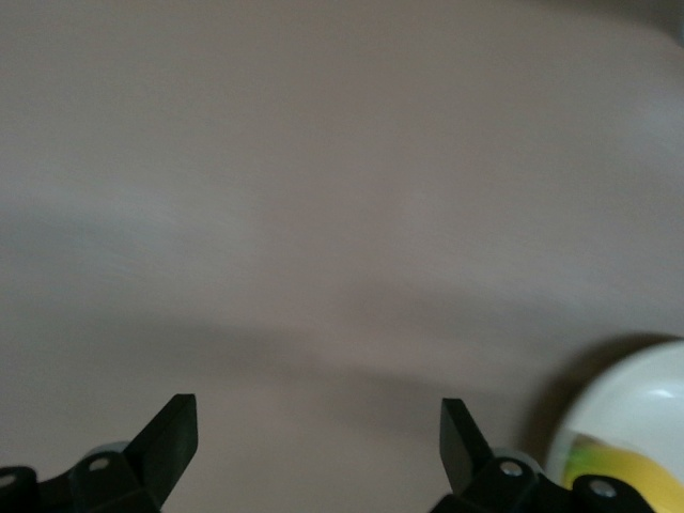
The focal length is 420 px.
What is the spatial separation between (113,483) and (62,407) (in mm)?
208

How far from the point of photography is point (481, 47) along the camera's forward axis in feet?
0.911

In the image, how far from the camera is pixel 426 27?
0.276m

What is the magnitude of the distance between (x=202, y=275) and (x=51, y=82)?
15.6 centimetres

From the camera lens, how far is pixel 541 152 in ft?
0.906

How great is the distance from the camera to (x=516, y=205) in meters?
0.274

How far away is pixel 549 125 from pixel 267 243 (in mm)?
204

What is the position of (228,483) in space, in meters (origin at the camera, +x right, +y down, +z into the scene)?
(-0.074, 0.141, 0.261)

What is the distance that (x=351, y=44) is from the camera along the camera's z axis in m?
0.273

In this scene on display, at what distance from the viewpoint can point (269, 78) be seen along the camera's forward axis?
269 millimetres

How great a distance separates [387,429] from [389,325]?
6.7 centimetres

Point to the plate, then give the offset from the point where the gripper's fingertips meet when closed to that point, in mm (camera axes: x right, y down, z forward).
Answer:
[641,397], offset (202, 25, 100)

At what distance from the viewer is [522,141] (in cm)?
27.6

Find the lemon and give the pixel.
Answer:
[631,479]

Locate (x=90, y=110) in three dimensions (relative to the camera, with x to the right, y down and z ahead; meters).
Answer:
(-0.163, -0.096, 0.263)

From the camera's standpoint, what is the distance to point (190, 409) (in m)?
0.144
